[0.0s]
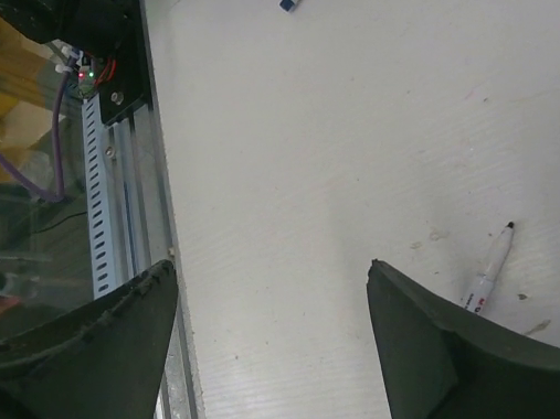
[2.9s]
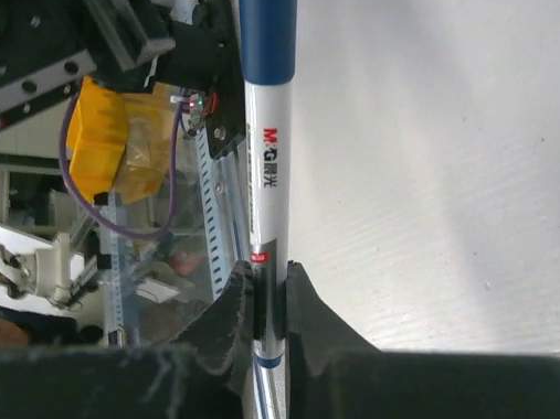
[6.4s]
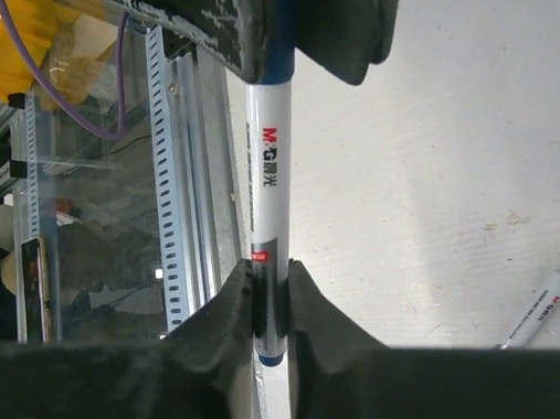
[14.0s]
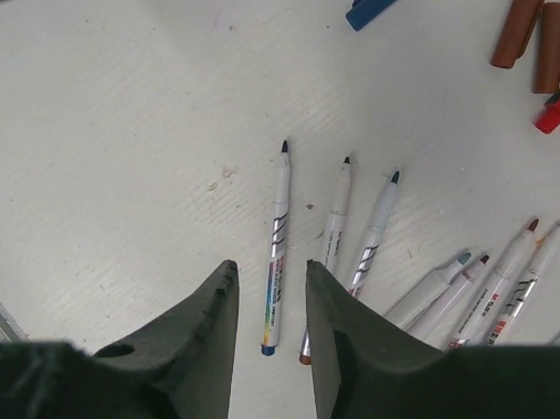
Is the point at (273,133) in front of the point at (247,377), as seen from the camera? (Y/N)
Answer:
Y
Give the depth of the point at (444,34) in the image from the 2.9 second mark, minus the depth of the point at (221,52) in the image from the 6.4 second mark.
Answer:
16.8 centimetres
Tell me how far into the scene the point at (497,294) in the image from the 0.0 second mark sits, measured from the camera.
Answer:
Roughly 22.4 centimetres
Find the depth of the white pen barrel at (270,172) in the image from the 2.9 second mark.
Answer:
Roughly 9.6 centimetres
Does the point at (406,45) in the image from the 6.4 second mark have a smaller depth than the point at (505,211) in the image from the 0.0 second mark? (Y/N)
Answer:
N
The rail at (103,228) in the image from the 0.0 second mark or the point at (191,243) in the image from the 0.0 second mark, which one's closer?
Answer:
The point at (191,243) in the image from the 0.0 second mark
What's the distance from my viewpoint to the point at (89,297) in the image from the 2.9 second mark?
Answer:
Roughly 101.5 centimetres
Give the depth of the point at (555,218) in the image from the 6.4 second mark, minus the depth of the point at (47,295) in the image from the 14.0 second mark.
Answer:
-8.8 centimetres
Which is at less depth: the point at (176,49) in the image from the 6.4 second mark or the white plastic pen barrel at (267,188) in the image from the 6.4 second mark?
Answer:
The white plastic pen barrel at (267,188) in the image from the 6.4 second mark
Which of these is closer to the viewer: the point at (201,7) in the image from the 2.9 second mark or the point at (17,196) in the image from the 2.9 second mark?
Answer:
The point at (201,7) in the image from the 2.9 second mark
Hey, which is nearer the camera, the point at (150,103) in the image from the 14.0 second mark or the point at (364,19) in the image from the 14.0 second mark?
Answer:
The point at (364,19) in the image from the 14.0 second mark
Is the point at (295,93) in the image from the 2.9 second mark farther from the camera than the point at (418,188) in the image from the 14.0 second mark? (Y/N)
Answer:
Y
